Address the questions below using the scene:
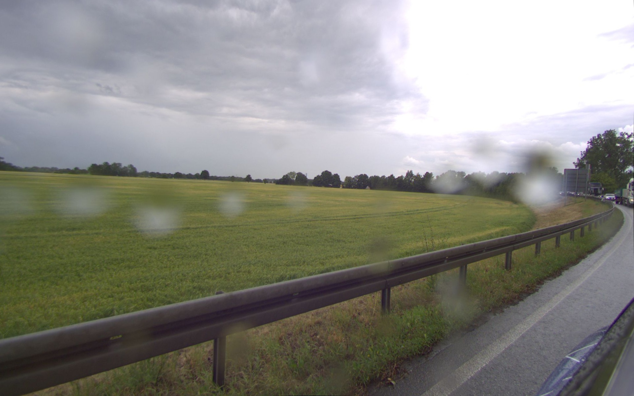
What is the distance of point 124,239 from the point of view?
49.8ft

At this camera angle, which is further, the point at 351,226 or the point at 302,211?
the point at 302,211

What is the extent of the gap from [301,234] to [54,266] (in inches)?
453

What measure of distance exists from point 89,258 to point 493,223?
31.6m

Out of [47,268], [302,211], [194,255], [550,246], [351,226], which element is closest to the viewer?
[550,246]

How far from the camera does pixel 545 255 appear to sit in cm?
742

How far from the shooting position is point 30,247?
41.2ft

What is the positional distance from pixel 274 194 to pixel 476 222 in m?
49.6

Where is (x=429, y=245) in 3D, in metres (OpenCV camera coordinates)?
(5.87, 2.47, 16.47)

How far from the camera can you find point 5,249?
11969mm

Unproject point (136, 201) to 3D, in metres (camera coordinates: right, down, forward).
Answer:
(-20.54, 0.76, 38.27)

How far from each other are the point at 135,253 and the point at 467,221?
29.4m

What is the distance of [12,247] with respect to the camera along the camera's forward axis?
12489 mm

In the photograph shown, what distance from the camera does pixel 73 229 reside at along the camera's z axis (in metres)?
17.4

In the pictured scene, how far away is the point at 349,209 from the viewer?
42.4 metres

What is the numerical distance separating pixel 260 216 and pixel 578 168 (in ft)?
227

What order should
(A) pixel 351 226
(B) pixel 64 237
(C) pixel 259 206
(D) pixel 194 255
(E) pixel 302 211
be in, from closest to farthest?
(D) pixel 194 255 < (B) pixel 64 237 < (A) pixel 351 226 < (E) pixel 302 211 < (C) pixel 259 206

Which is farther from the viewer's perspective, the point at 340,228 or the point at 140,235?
the point at 340,228

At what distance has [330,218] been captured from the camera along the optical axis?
28762mm

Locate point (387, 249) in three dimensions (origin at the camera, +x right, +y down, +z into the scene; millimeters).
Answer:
(3424, 2445, 15077)

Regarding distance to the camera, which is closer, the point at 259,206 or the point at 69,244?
the point at 69,244

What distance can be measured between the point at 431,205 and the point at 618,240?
52558 millimetres

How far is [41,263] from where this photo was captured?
33.7 feet
